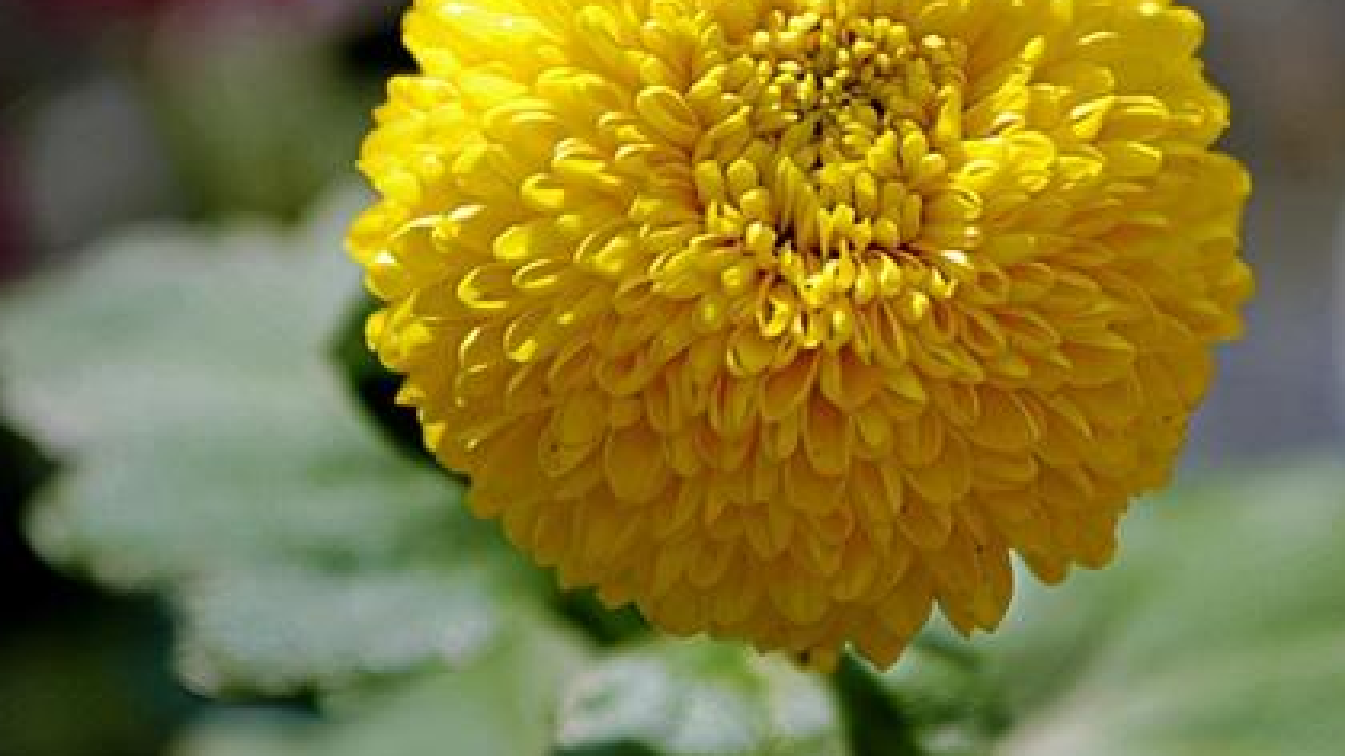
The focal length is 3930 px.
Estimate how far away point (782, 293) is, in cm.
20.4
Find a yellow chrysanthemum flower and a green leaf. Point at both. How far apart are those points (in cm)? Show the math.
Yellow chrysanthemum flower: at (805, 216), depth ≈ 20.6 cm
Green leaf: at (241, 462), depth ≈ 24.4 cm
Gap in the image plane ≈ 4.0 cm
Depth gap = 24.4 - 20.6 = 3.8 cm
Straight-line distance = √(gap in the image plane² + depth gap²) = √(4.0² + 3.8²) = 5.5 cm
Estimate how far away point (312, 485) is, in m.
0.244
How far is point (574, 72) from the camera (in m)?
0.204
